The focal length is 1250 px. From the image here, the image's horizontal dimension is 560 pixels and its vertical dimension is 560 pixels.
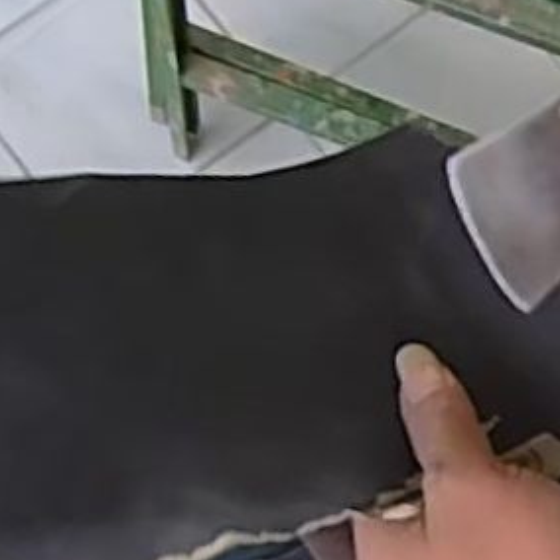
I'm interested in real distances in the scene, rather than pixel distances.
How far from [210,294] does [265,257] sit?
0.085 feet

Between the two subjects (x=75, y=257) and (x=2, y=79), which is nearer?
(x=75, y=257)

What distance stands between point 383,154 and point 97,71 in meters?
1.202

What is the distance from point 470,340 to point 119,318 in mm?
115

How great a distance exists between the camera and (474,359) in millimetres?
409

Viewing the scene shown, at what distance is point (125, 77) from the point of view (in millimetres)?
1620

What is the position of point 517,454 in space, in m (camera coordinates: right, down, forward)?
(0.075, 0.055, 0.387)

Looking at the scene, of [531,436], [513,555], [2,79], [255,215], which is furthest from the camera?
[2,79]

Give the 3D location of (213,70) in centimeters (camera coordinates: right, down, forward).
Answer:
(-6.8, -21.9, 133.9)

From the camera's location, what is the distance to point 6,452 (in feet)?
1.142

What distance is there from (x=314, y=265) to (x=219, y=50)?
3.120ft

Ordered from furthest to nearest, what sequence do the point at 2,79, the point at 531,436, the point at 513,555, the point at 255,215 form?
the point at 2,79, the point at 255,215, the point at 531,436, the point at 513,555

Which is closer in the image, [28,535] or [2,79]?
[28,535]

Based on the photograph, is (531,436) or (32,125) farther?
(32,125)

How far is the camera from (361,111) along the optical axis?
131.6 centimetres

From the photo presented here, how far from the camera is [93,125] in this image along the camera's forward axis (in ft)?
5.328

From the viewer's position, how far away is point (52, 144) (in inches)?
63.32

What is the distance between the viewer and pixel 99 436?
35.9cm

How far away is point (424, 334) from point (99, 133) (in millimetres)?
1260

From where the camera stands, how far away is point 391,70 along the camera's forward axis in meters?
1.485

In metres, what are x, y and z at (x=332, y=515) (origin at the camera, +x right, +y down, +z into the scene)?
(0.015, 0.068, 0.355)

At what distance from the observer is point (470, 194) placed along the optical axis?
445 millimetres

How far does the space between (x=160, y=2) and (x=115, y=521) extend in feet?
3.166
